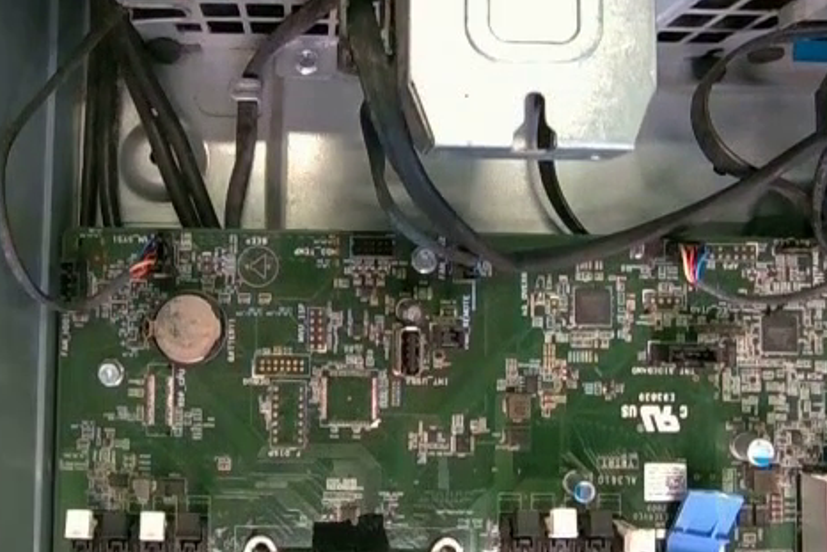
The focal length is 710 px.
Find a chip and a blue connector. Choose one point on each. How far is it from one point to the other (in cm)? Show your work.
Chip: at (591, 299), depth ≈ 21.4 cm
Blue connector: at (698, 538), depth ≈ 20.7 cm
Offset in the image plane ≈ 7.7 cm
Depth offset = 21.4 - 20.7 = 0.7 cm
Distance = √(offset in the image plane² + depth offset²) = √(7.7² + 0.7²) = 7.7 cm
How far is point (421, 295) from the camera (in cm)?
21.4
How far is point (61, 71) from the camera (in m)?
0.191
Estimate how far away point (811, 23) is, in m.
0.201
